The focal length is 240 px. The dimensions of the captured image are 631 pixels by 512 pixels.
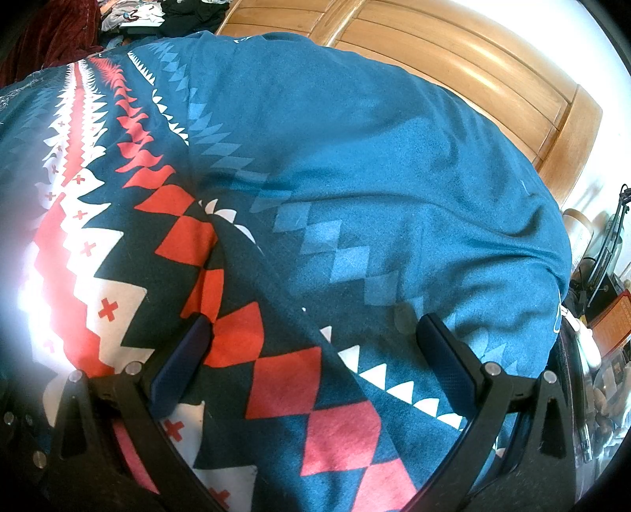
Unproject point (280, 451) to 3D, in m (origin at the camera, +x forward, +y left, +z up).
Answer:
(0.061, 0.010, -0.068)

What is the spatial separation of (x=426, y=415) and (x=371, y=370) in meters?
0.036

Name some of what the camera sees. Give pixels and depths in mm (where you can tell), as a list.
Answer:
- white jar (579, 232)
- garment (374, 158): 136 mm

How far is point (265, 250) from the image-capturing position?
116 mm

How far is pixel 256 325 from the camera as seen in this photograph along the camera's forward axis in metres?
0.093

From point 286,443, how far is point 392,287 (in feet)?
0.276

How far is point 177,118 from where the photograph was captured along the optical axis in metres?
0.159

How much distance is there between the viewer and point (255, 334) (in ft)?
0.299

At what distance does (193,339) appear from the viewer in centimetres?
8.3

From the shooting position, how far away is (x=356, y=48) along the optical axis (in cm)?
47.5

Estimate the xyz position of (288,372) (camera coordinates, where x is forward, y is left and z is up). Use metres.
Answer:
(0.082, 0.009, -0.045)

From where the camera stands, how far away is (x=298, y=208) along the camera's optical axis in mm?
130

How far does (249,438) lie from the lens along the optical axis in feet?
0.212

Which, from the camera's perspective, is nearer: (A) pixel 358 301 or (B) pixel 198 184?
(A) pixel 358 301

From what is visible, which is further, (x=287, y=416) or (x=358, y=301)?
(x=358, y=301)

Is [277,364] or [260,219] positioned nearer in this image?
[277,364]

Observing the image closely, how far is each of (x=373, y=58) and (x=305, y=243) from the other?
2.059ft

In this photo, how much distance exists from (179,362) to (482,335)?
0.139 meters
